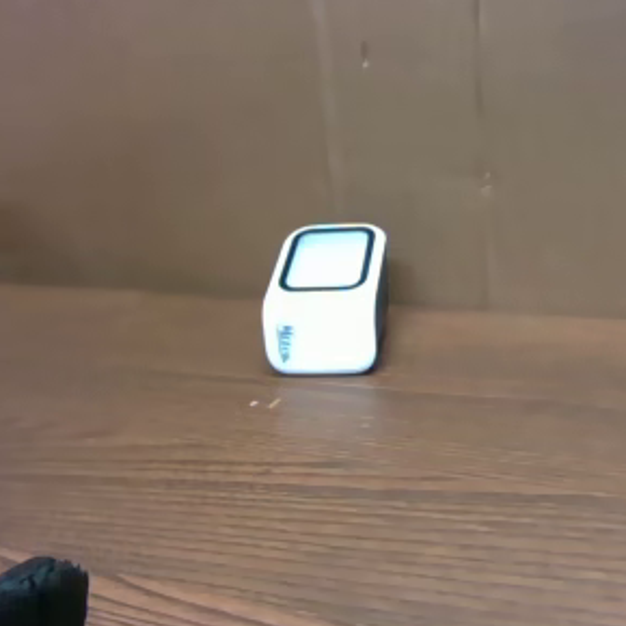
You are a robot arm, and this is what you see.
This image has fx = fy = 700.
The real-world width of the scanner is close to ninety-five millimetres.
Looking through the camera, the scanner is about five hundred forty-three millimetres away.
